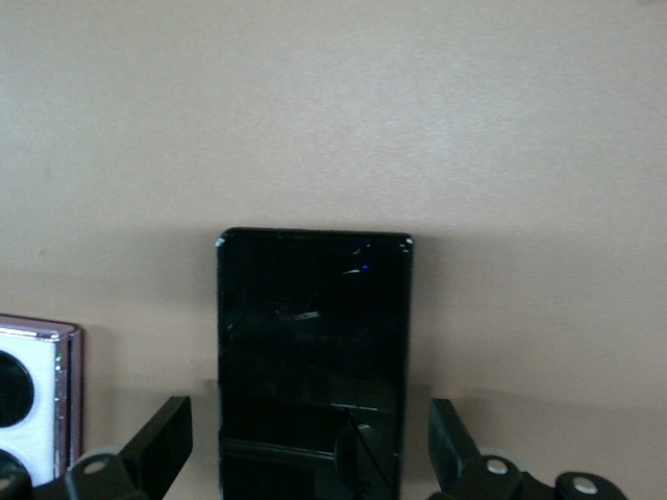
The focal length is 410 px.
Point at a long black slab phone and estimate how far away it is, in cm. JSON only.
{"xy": [313, 359], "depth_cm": 14.6}
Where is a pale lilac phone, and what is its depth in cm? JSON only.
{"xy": [36, 396], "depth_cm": 15.4}
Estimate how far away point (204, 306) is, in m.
0.161
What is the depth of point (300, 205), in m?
0.152
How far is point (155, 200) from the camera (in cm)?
15.6
